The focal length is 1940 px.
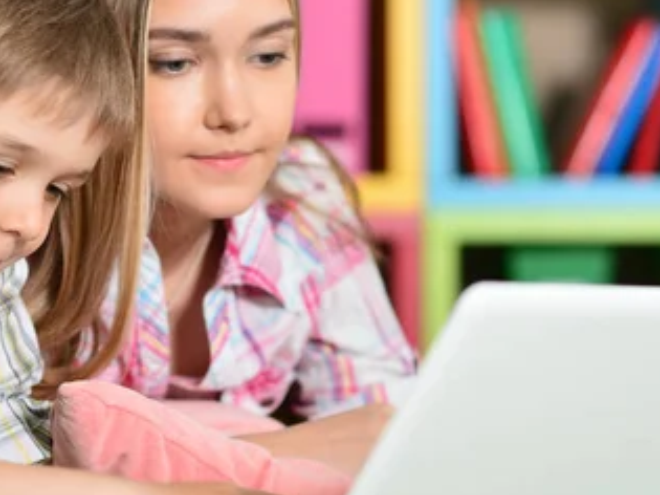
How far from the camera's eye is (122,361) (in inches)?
66.7

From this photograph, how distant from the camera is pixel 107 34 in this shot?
4.22ft

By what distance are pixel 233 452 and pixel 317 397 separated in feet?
1.82

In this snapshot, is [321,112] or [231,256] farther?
[321,112]

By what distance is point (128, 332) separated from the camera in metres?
1.64

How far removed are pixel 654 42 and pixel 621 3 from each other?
310 mm

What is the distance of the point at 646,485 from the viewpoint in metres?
1.12

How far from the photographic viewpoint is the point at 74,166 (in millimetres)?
1226

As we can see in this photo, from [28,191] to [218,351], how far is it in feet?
1.96

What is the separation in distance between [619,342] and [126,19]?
76 cm

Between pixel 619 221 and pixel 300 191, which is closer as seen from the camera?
pixel 300 191

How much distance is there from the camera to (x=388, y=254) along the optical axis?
109 inches

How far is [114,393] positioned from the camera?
127cm

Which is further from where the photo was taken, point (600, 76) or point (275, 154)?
point (600, 76)

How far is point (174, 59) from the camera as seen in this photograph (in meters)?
1.63

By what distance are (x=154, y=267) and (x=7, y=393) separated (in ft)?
1.07

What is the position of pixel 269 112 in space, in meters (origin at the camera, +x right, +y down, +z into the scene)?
(-0.05, -0.12, 1.67)

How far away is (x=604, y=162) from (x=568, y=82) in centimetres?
31

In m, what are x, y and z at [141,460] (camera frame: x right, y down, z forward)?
(-0.12, 0.14, 1.27)

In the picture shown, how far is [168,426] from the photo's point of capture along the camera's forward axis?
1.29 m

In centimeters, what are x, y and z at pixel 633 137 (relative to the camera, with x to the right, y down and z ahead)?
(43, -16, 278)
